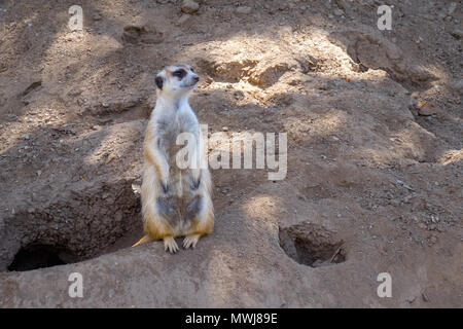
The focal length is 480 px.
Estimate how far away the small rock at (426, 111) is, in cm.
491.4
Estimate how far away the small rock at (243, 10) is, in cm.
555.1
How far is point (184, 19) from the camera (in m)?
5.57
